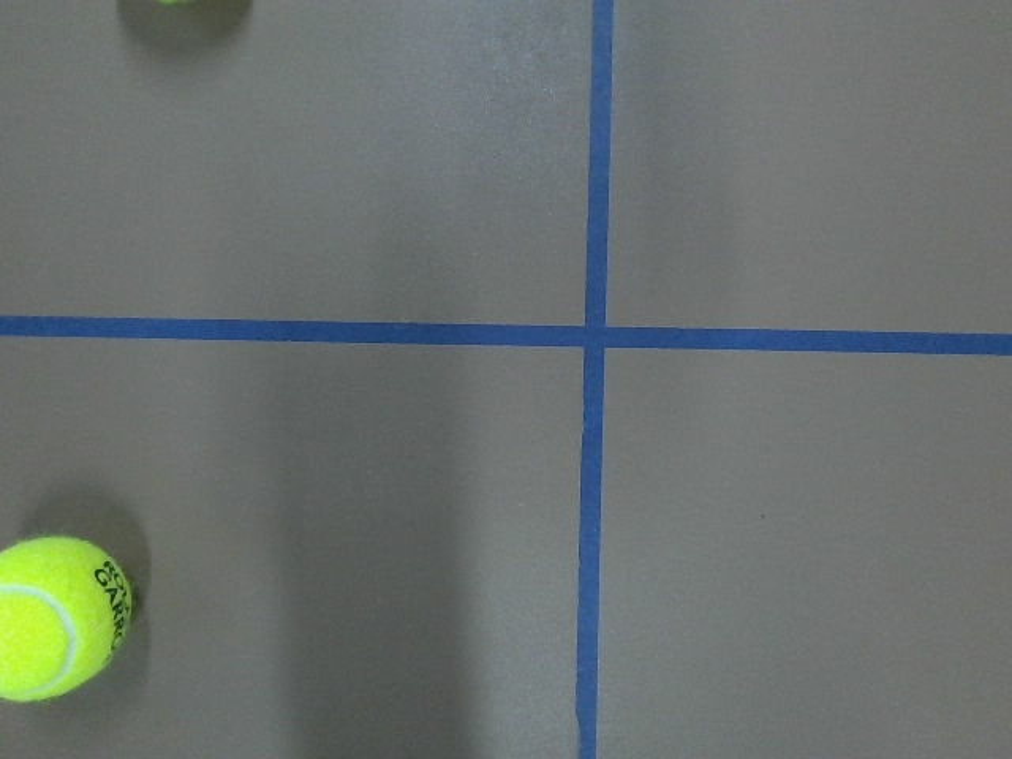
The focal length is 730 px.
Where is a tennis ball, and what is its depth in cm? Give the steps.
Pixel: (65, 592)
Opposite edges: (66, 538), (66, 691)
Apparent size = 691 - 538 = 153 px
Actual size ≈ 6.6 cm
Depth = focal length × actual size / apparent size = 730 × 6.6 / 153 = 31.5 cm
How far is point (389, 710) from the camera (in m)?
0.357
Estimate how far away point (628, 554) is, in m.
0.356
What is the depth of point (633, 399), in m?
0.357
